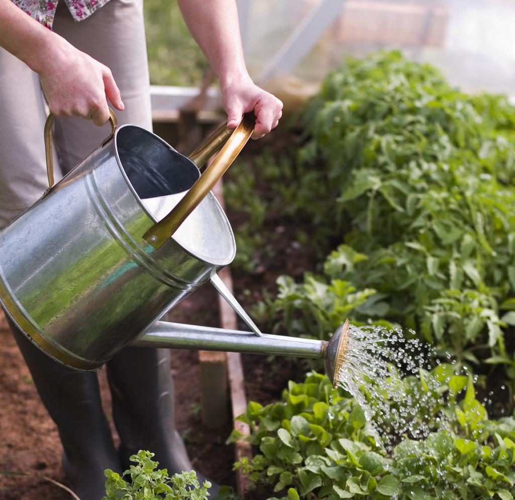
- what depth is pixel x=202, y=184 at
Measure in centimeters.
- About 129.1 cm from the camera.
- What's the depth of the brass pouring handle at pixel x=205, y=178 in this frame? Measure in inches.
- 50.8 in.
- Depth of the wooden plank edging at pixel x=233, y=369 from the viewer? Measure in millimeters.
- Roughly 2049 mm from the viewpoint.
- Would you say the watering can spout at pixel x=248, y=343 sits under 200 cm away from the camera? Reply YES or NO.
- YES.
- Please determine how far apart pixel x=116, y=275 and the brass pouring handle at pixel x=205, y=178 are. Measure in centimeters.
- Around 20.3 cm.
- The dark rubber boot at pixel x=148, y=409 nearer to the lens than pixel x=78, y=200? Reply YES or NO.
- NO.
